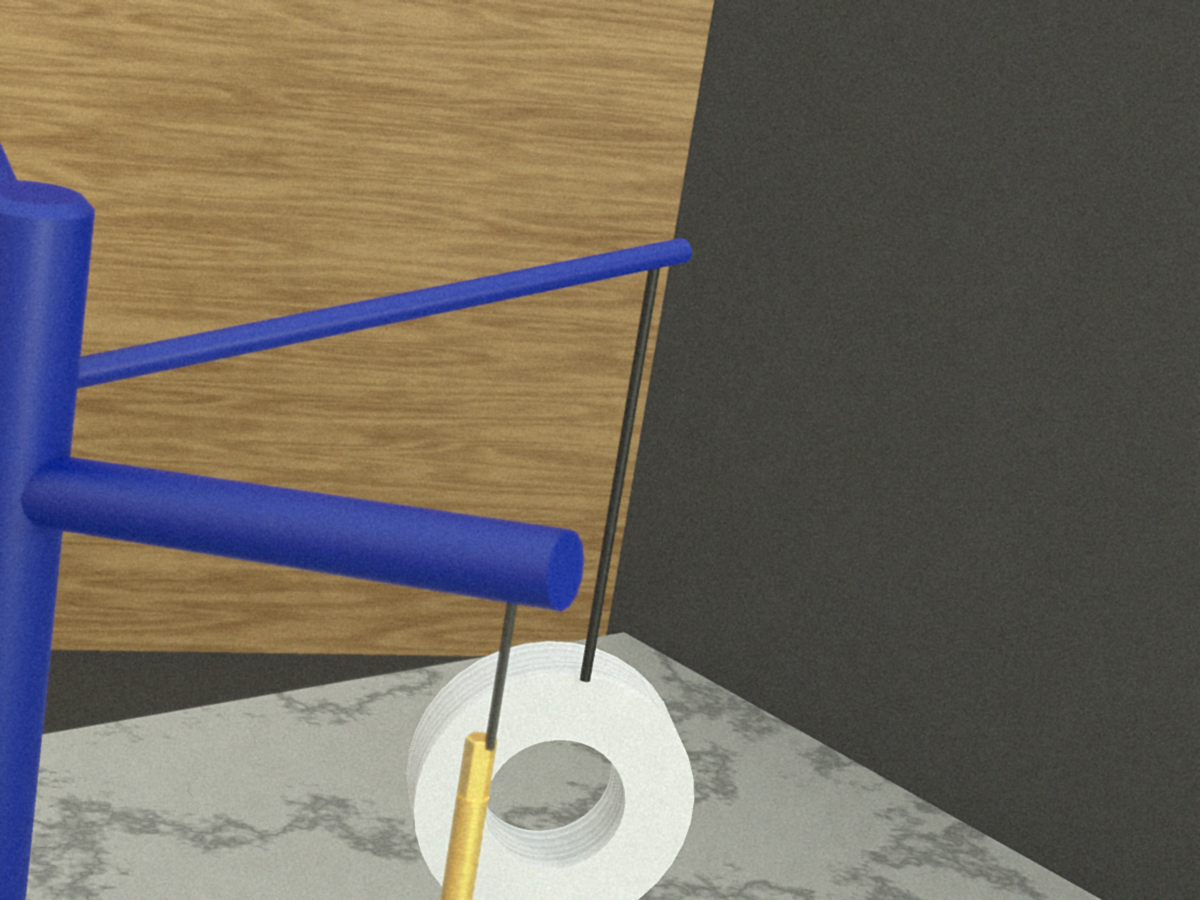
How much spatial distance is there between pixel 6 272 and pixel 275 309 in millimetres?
2262

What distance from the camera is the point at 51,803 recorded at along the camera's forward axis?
3.151ft

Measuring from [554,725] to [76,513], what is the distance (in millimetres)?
171

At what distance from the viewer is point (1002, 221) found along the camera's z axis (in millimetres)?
1036

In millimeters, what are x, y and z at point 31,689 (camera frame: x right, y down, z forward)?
(-98, 41, 430)

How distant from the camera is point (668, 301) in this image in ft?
3.90

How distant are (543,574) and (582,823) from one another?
22.0cm

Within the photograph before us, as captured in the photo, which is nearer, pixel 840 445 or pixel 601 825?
pixel 601 825

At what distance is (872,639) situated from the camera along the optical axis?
1109 mm

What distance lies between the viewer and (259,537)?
1.298 feet

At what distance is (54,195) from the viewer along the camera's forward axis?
1.346 feet

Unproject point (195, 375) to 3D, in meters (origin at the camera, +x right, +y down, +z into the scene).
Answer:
(-0.427, -0.079, 2.644)

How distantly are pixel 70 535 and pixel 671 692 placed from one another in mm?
1605

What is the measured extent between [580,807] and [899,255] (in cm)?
27.3

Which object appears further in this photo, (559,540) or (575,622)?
(575,622)

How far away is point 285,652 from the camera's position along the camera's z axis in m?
2.78

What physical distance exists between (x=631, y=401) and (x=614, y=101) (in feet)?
7.20

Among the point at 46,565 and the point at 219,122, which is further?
the point at 219,122

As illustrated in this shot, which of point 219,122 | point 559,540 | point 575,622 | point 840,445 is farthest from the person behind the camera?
point 575,622

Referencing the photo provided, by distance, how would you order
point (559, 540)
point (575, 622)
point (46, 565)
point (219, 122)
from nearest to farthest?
point (559, 540) < point (46, 565) < point (219, 122) < point (575, 622)

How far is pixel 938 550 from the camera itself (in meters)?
1.08

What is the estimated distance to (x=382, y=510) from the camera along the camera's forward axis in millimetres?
389

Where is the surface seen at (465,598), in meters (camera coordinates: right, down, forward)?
(-0.152, 0.168, 2.836)
